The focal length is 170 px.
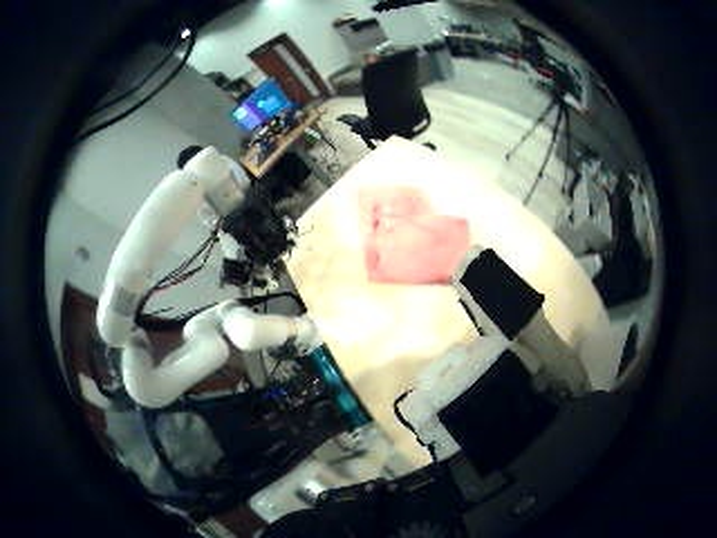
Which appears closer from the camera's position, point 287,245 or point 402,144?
point 287,245

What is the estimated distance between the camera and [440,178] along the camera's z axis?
505 millimetres

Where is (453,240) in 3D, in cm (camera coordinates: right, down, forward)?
(26.9, -6.2, 40.9)

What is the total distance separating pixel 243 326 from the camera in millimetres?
335

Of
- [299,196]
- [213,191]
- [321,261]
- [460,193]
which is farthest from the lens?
[299,196]

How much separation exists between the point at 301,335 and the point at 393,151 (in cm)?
80.0

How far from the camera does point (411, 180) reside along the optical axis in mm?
552

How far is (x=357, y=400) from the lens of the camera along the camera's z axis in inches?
18.24

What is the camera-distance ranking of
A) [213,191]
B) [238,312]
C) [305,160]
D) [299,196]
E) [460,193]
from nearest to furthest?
[213,191] → [238,312] → [460,193] → [305,160] → [299,196]

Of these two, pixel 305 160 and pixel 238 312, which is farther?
pixel 305 160

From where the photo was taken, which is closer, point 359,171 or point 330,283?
point 330,283

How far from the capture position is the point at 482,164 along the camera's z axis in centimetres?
112.3

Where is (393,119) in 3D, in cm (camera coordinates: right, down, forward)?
(26.1, -95.0, 87.4)

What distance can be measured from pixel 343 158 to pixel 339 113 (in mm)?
1637

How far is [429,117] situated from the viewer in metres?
0.95

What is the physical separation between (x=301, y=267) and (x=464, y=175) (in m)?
0.69

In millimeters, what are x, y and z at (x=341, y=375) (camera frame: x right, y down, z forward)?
(-40, 381, 511)

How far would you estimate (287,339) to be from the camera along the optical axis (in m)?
0.45

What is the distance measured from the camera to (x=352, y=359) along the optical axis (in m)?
0.46

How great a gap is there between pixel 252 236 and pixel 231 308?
8.04 inches

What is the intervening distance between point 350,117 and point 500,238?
1155 mm

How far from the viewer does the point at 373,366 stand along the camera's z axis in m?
0.43

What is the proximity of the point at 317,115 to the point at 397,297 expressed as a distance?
4.684ft
